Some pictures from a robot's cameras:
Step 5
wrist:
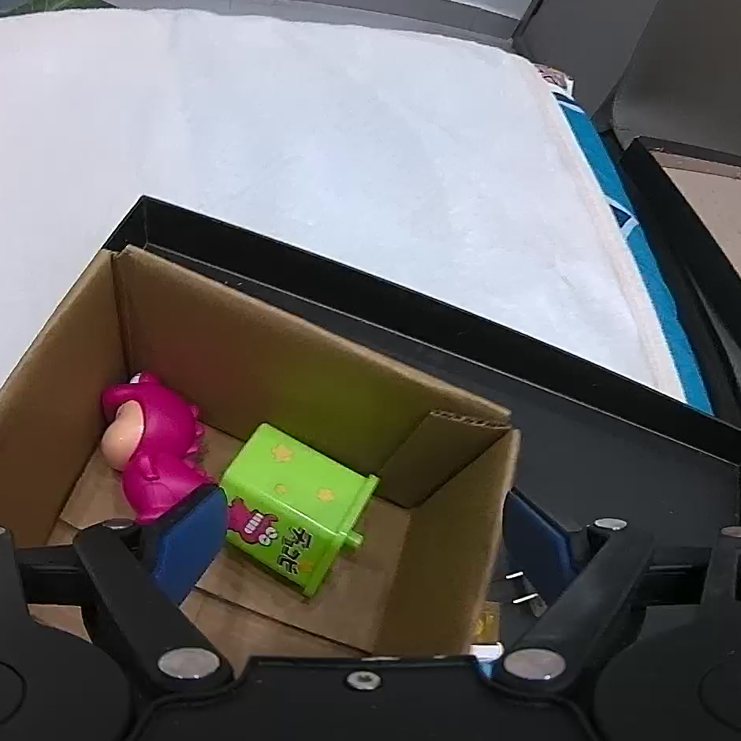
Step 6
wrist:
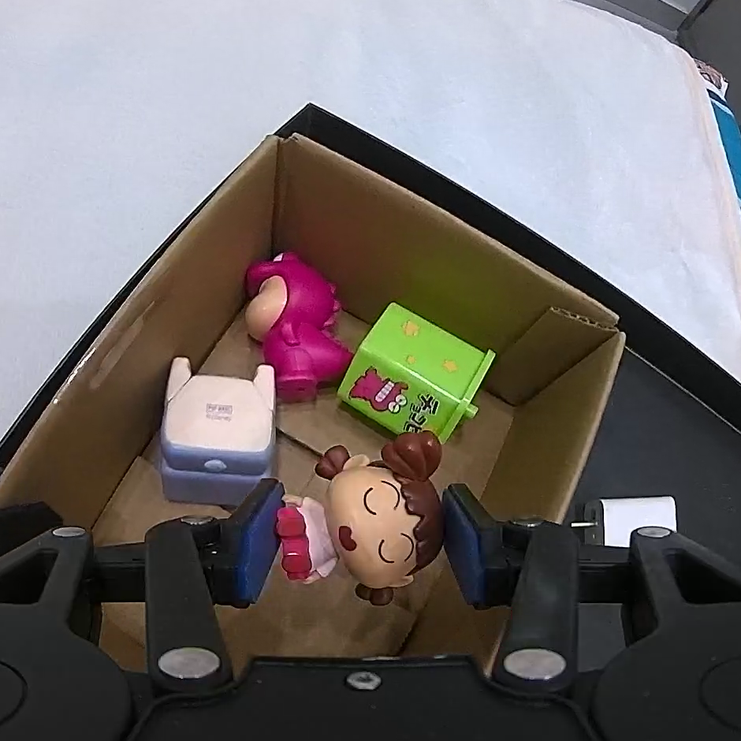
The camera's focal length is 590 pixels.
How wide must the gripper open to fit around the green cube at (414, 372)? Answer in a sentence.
The breadth of the green cube at (414, 372) is about 55 mm.
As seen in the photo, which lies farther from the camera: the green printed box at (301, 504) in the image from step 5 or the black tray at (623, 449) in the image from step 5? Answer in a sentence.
Of the green printed box at (301, 504) in the image from step 5 and the black tray at (623, 449) in the image from step 5, the one farther from the camera is the black tray.
